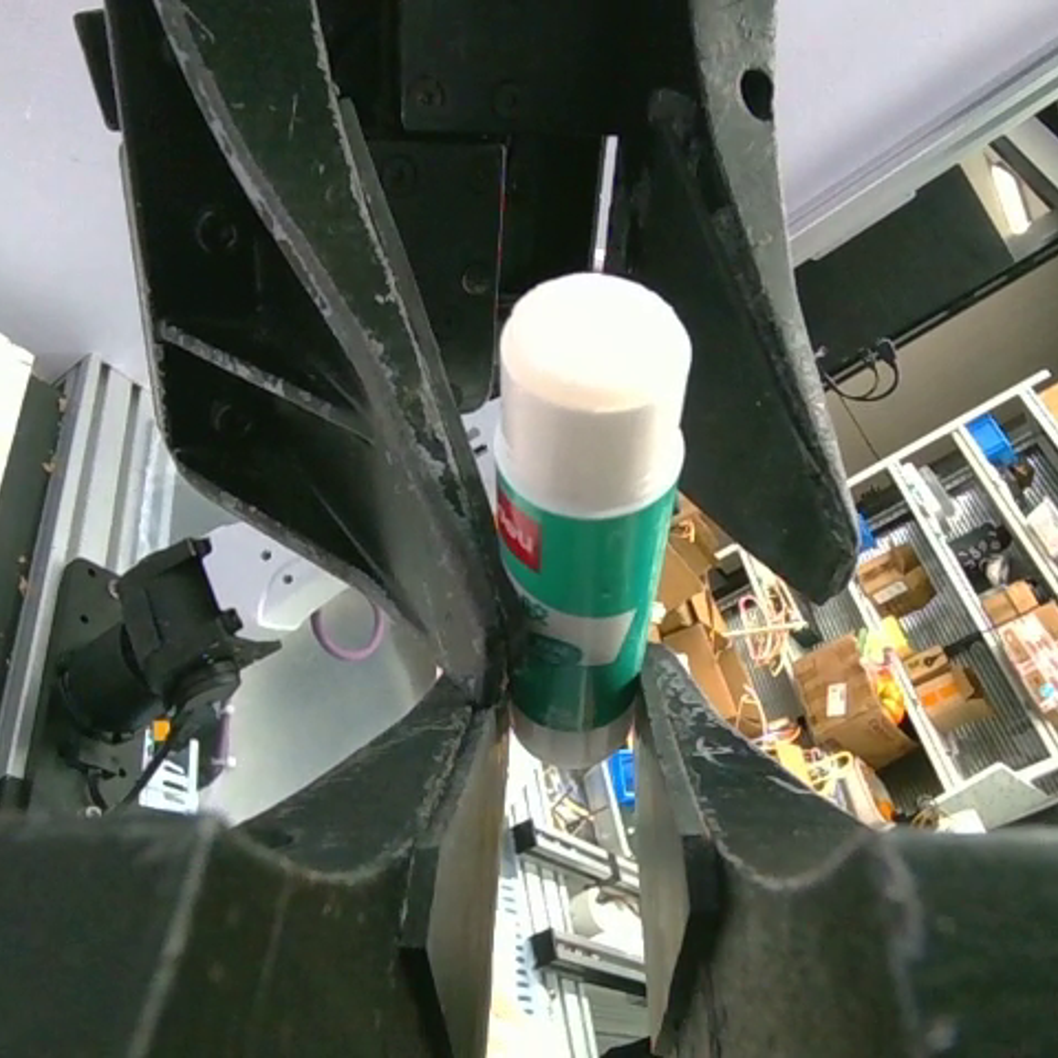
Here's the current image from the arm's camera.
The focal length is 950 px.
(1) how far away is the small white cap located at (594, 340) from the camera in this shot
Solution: It's roughly 86 millimeters from the lens.
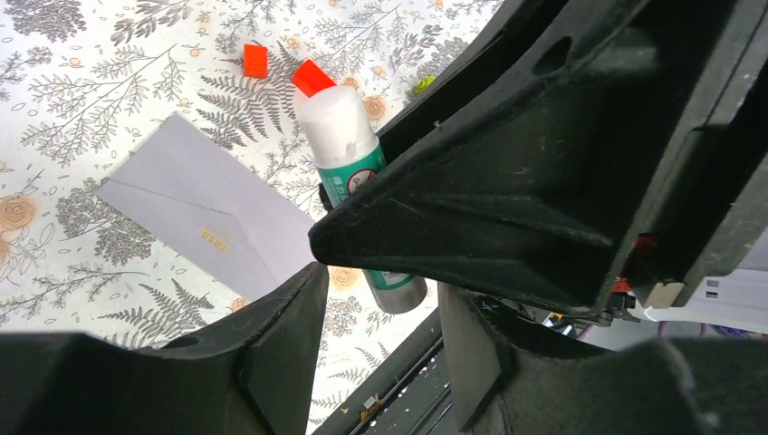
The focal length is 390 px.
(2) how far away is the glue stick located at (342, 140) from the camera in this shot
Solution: It's roughly 99 millimeters from the lens.
